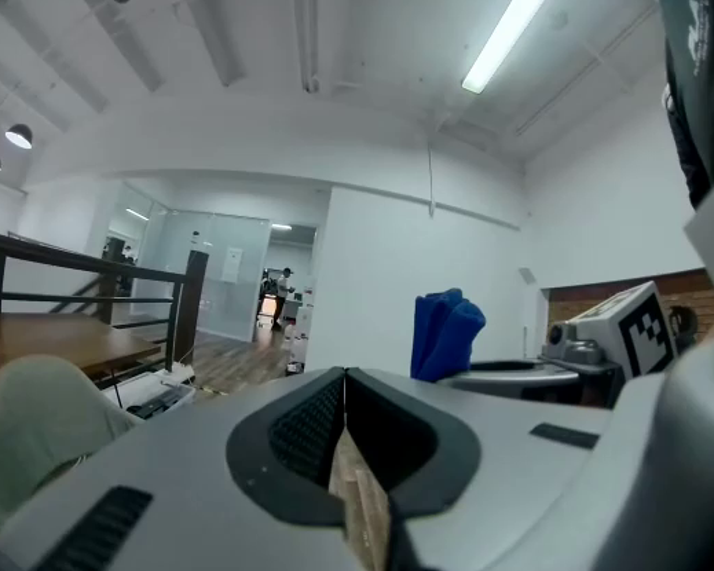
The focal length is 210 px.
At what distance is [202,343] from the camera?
8.947 ft

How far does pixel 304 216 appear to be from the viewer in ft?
12.186

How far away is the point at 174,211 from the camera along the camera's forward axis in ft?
10.905

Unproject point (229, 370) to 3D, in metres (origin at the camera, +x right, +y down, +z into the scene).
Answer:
(-1.463, 1.023, 2.088)

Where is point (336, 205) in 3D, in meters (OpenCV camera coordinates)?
(-0.191, -0.763, 1.883)

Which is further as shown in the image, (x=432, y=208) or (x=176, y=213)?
(x=176, y=213)

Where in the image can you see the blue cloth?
(446, 332)

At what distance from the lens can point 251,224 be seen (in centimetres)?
362.2

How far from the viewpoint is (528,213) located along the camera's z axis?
2.232 m

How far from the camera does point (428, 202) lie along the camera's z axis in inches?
78.42

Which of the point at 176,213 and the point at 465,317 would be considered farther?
the point at 176,213

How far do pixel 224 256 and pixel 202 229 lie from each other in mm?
813

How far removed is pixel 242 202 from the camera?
3533mm

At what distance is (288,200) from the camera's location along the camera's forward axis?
366.8cm

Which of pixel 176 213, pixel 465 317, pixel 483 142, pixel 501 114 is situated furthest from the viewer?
pixel 176 213

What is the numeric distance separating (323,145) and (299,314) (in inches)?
89.42

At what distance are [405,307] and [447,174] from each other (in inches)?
60.78

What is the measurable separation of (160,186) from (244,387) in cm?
423.2
